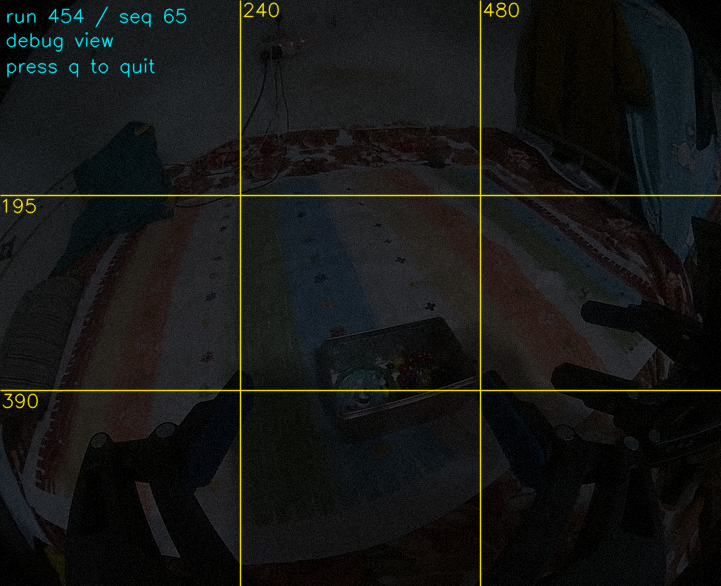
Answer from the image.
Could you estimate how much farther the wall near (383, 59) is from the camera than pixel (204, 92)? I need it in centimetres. 10.8 cm
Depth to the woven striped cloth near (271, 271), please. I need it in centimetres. 46.9 cm
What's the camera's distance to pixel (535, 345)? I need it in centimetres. 35.5 cm
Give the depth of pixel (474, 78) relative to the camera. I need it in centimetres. 92.2 cm
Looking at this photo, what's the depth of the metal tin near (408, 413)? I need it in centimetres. 25.0 cm
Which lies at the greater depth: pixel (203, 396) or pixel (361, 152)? pixel (361, 152)
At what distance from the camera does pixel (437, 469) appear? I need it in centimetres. 21.6 cm
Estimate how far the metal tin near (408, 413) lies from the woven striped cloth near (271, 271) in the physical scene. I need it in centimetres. 34.1 cm
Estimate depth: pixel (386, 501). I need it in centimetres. 19.8 cm
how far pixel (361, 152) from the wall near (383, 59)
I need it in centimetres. 45.7 cm
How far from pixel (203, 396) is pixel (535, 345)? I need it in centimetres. 46.3 cm
